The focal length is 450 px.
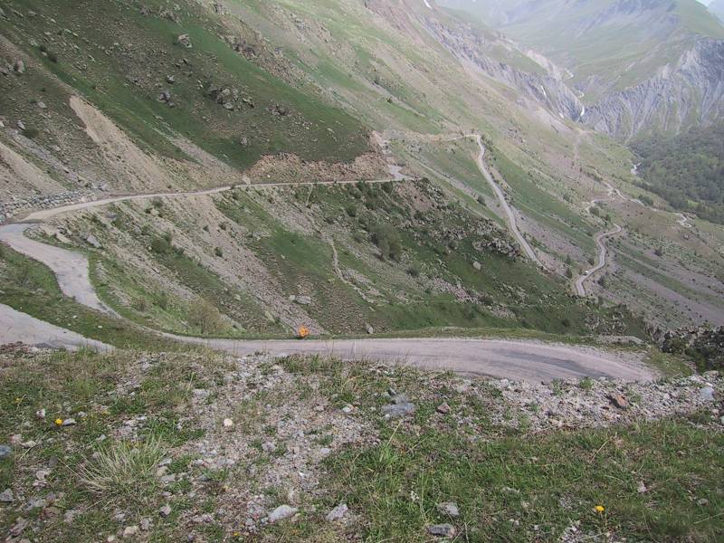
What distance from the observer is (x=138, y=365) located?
13.6 metres

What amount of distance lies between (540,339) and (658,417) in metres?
12.6

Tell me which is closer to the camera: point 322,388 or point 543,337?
point 322,388

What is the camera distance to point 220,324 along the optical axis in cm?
2873

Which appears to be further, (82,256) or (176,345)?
(82,256)

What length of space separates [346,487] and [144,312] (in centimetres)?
1932

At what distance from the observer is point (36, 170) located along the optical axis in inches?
1337

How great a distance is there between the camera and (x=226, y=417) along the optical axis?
36.9 feet

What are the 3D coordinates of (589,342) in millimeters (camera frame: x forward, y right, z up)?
(26031, 13242, -4133)

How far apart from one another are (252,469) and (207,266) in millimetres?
30103

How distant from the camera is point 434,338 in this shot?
2548 centimetres

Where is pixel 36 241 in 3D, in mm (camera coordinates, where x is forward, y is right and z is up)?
(27203, -19780, 1843)

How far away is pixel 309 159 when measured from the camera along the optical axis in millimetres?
64000

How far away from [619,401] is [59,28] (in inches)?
2610

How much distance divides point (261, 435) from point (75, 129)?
4145 centimetres

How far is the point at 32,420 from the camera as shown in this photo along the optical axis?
1024cm

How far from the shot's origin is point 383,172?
7581 centimetres

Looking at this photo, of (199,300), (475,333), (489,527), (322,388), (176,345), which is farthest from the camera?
(199,300)

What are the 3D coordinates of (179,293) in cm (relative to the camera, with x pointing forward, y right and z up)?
(3116, -1270, -154)

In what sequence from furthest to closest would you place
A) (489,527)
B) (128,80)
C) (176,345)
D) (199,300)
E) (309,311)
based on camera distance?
(128,80), (309,311), (199,300), (176,345), (489,527)

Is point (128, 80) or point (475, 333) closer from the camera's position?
point (475, 333)

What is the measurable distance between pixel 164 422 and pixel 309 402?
145 inches

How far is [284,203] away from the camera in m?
54.1
